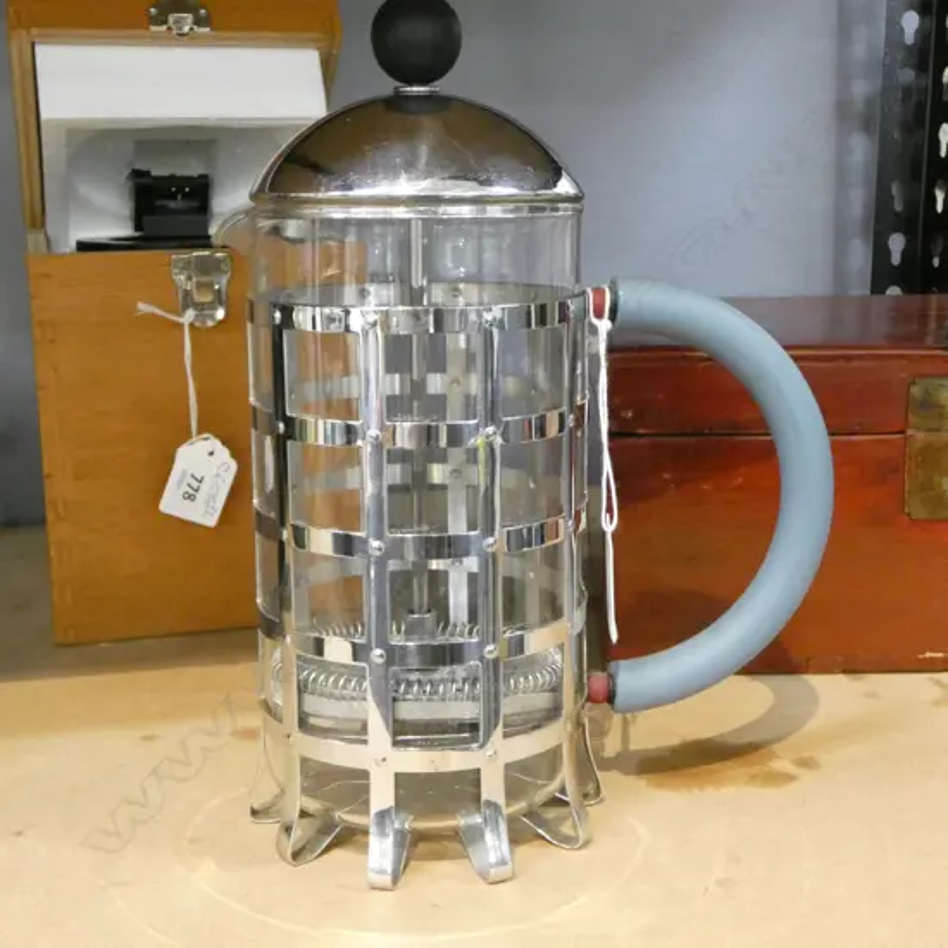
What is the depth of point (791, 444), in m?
0.49
